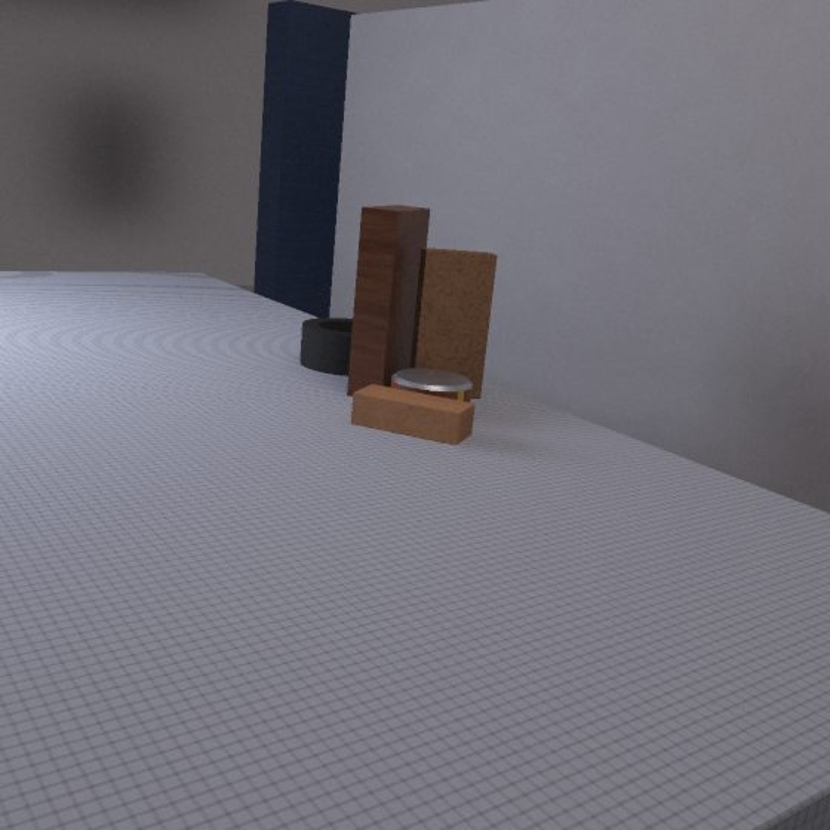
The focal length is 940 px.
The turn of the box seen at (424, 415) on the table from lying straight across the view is 22°.
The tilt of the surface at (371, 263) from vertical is 0°.
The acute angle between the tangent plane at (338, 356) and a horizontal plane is 90°.
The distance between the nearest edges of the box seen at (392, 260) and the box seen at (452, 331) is 0.4in.
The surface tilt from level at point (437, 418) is 90°.
